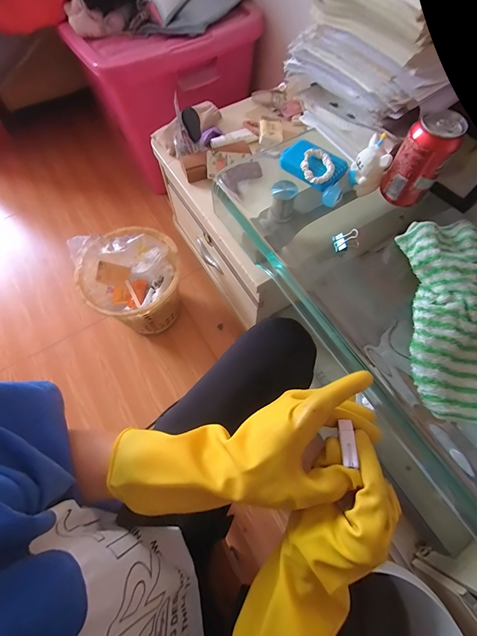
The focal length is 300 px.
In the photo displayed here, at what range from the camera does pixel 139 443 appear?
30.1 cm

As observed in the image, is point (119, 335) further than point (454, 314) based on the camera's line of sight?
Yes

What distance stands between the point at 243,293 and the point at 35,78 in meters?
1.171

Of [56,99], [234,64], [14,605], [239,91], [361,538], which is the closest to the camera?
[14,605]

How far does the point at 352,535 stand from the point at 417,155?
42.9 cm

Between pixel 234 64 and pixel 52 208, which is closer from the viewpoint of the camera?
pixel 234 64

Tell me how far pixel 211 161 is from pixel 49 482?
0.649 m

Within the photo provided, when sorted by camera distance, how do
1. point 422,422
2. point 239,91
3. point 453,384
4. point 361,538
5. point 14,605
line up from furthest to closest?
point 239,91, point 422,422, point 453,384, point 361,538, point 14,605

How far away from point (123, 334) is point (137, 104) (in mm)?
668

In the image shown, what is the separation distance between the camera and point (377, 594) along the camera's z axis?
2.091 ft

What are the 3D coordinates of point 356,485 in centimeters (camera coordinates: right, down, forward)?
(9.6, 13.6, 24.6)

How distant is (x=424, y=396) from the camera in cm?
34.0

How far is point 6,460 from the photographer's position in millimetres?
216

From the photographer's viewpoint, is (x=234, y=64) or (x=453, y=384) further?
(x=234, y=64)

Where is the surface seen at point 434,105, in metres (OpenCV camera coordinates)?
(0.253, -0.274, 0.384)

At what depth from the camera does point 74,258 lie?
0.745 meters

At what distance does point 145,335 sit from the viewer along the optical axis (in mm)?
903

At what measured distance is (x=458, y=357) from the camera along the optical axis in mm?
358

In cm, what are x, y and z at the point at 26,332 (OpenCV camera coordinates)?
(-67.7, 4.5, 94.4)

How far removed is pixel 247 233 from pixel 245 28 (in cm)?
69.5

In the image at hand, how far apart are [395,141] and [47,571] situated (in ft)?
1.995

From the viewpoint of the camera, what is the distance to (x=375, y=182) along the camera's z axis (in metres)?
0.446

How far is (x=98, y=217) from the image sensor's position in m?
1.174
